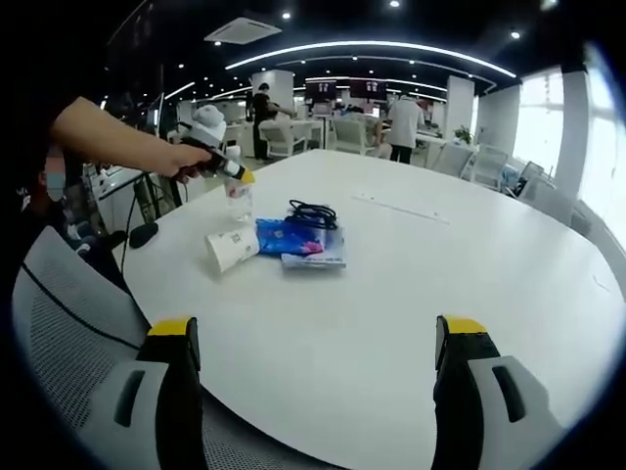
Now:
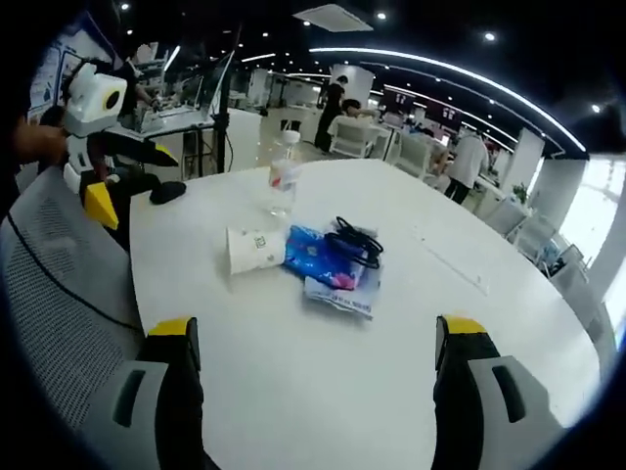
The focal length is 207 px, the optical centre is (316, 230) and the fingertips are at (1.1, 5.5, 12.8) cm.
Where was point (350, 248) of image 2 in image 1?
[308, 219]
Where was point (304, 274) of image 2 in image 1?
[279, 253]
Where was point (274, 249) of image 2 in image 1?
[248, 241]
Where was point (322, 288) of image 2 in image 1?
[296, 258]
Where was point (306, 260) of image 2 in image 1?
[277, 242]
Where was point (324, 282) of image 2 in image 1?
[296, 253]
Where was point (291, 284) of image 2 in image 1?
[271, 264]
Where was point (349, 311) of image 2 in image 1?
[324, 266]
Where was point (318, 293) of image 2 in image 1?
[294, 261]
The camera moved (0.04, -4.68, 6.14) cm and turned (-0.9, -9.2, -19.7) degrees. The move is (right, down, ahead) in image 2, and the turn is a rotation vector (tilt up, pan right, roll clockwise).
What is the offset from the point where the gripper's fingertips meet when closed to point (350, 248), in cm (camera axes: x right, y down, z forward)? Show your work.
Same point in image 1: (308, 219)
Lens distortion: small
With the camera's turn undone = (308, 219) rotated by (0.9, 9.2, 19.7) degrees = (346, 219)
Shift in y = 219 - 248 = -29 px
Pixels from centre = 219 - 230 = -11 px
Depth = (focal length · move down - pixels from centre · move ahead) / shift = (207 · (-4.68) - (-11) · 6.14) / (-29) = (-968.76 - (-67.54)) / (-29) = -901.22 / (-29) = 31.1 cm
Right of the camera = (x - centre x) · depth / focal length = (350 - 316) · 31.1 / 207 = 5.1 cm
Down from the camera = (y - centre y) · depth / focal length = (248 - 230) · 31.1 / 207 = 2.7 cm
Offset = (right, down, depth) - fingertips = (5.1, 2.7, 31.1) - (1.1, 5.5, 12.8) = (4.0, -2.8, 18.3) cm
If I closed now, would that point be between the fingertips? no
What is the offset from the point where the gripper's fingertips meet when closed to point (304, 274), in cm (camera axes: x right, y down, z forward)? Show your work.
Same point in image 1: (279, 253)
Lens distortion: small
With the camera's turn undone = (279, 253) rotated by (0.9, 9.2, 19.7) degrees = (307, 241)
Shift in y = 241 - 274 = -33 px
Pixels from centre = 241 - 230 = 11 px
Depth = (focal length · move down - pixels from centre · move ahead) / shift = (207 · (-4.68) - 11 · 6.14) / (-33) = (-968.76 - 67.54) / (-33) = -1036.3 / (-33) = 31.4 cm
Right of the camera ≈ -1.8 cm
Down from the camera ≈ 6.9 cm
Offset = (right, down, depth) - fingertips = (-1.8, 6.9, 31.4) - (1.1, 5.5, 12.8) = (-2.9, 1.4, 18.6) cm
If I closed now, would that point be between the fingertips? no
